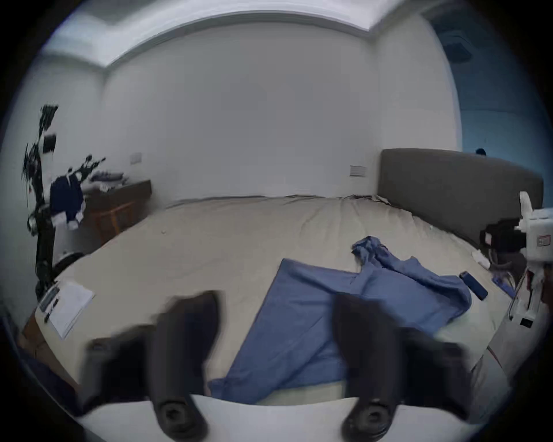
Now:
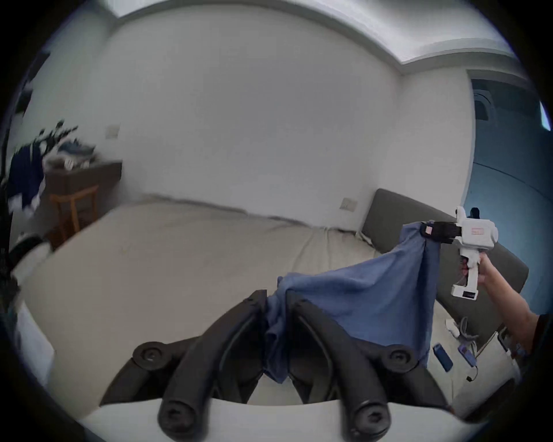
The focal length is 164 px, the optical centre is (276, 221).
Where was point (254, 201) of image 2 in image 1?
[270, 185]
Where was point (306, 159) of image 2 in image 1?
[306, 139]
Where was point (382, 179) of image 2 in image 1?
[383, 141]
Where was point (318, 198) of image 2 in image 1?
[327, 170]
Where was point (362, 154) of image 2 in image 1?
[357, 122]
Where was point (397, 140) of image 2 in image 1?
[386, 101]
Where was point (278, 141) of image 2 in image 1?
[277, 130]
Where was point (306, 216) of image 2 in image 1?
[320, 189]
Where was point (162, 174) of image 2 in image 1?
[187, 181]
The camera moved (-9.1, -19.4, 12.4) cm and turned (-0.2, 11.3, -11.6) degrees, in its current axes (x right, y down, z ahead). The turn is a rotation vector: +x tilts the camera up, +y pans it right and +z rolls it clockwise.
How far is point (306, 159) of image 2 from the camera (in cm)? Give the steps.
Same point in image 1: (306, 139)
Lens distortion: too large to triangulate
Estimated depth ≈ 118.8 cm
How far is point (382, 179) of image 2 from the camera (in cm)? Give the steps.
Same point in image 1: (383, 141)
Lens distortion: too large to triangulate
Estimated depth ≈ 135.6 cm
